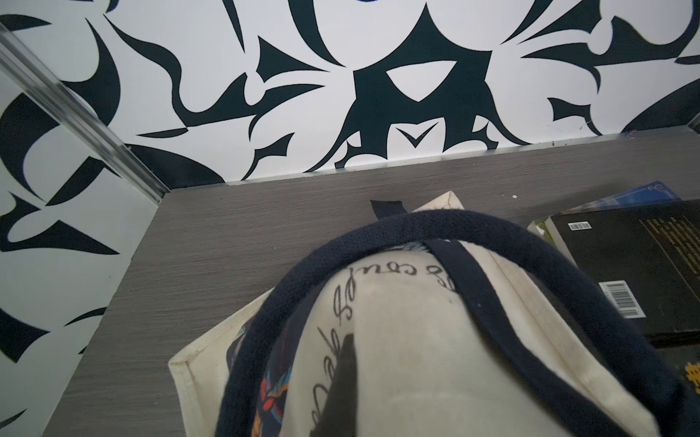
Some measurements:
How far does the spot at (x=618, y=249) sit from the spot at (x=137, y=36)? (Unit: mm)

Approximately 719mm.

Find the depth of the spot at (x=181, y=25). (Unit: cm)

Approximately 35.3cm.

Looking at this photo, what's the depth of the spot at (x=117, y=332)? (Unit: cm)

Approximately 37.6cm.

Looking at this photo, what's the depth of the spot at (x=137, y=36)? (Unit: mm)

Approximately 359mm.

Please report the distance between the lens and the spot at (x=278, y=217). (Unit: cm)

Approximately 47.4cm.

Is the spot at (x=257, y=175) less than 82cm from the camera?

Yes.

